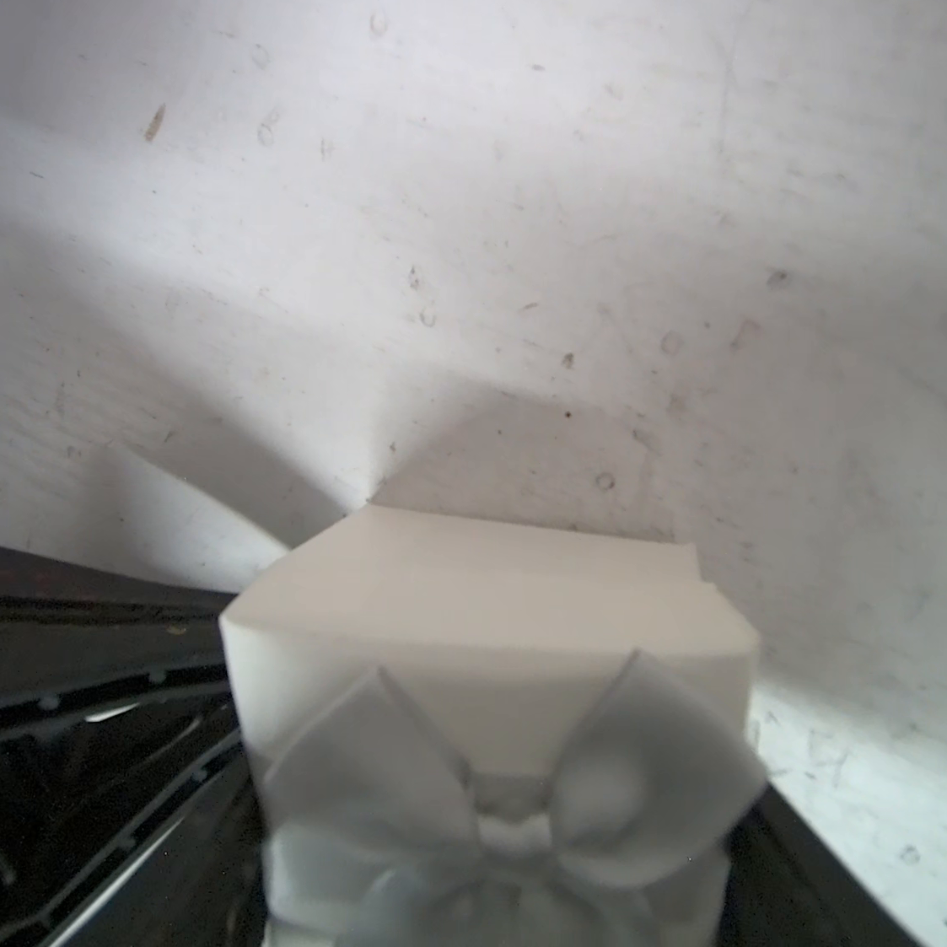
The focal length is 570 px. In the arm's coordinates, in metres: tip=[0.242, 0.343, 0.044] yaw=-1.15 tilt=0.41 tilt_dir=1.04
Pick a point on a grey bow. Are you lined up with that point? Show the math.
Grey bow: at (509, 776)
Where the gripper would land: (494, 758)
Error right in the picture ≈ 0.007 m
Error up in the picture ≈ 0.012 m (as if seen from straight overhead; perspective puts the point's pixel below the landing spot)
Picture right, in the arm's axes = (cos(yaw), sin(yaw)) = (cos(-1.15), sin(-1.15)) = (0.408, -0.913)
Picture up, in the arm's axes = (-sin(yaw), cos(yaw)) = (0.913, 0.408)
Move = error right × picture right + error up × picture up = 0.007 × (0.408, -0.913) + 0.012 × (0.913, 0.408) = (0.014, -0.001) m
Target = tip + move = (0.242, 0.343) + (0.014, -0.001) = (0.256, 0.342) m
Length of the move = √(0.014² + (-0.001)²) = 0.014 m
Lined up (within 0.02 m)? 0.014 < 0.02, so yes
